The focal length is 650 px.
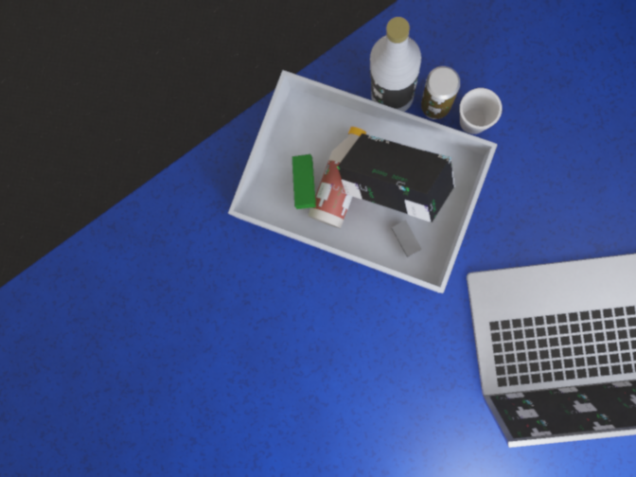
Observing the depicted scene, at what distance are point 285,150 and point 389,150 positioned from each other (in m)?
0.219

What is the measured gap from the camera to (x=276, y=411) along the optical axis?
3.720 feet

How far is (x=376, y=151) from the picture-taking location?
1035mm

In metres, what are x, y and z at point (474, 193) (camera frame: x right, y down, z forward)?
(0.258, -0.074, 1.061)

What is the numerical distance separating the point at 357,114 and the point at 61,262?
0.602 meters

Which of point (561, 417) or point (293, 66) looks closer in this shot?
point (561, 417)

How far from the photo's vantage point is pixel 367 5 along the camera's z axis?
2.110 m

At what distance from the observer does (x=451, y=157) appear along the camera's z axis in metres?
1.134

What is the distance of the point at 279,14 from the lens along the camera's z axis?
7.004ft

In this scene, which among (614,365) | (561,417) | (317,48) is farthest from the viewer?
(317,48)

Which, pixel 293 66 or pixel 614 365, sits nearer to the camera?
pixel 614 365

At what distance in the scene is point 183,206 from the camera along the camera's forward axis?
117.5 centimetres

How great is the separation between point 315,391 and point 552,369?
1.328 feet

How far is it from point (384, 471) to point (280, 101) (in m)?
0.667

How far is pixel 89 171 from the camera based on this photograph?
2.156 metres

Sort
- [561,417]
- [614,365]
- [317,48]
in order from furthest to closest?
[317,48] → [614,365] → [561,417]

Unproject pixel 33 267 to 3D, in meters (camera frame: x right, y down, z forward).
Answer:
(-0.521, 0.053, 1.193)

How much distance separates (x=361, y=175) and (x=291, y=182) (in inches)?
7.09

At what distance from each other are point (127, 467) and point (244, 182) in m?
0.547

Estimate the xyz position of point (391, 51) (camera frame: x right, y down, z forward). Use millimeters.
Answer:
(103, -263, 906)

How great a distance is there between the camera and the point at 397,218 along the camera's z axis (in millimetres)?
1136

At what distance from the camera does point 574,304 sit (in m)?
1.089

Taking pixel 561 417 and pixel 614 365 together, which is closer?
pixel 561 417
